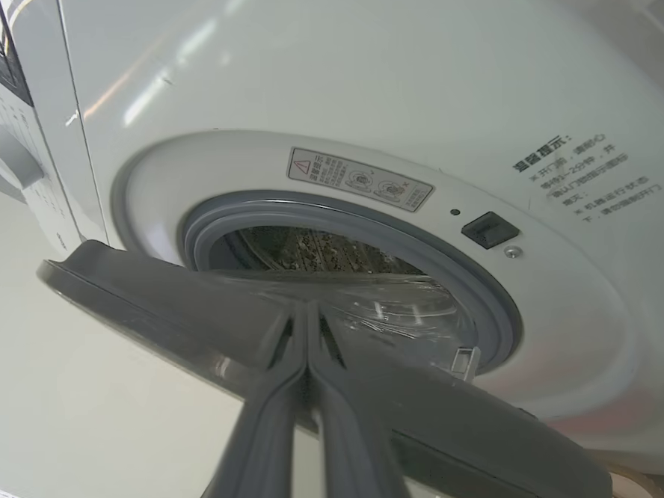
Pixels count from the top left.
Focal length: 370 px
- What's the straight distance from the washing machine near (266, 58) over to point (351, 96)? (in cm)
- Estimated: 3.3 cm.
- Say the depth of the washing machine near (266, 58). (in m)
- Looks like 0.127 m.
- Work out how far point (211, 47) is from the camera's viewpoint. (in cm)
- Maybe 12.9 cm.
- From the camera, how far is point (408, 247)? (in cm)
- 23.0 cm or so.
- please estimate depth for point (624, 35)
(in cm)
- Its depth is about 9.8 cm.
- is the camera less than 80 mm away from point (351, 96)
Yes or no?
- No.
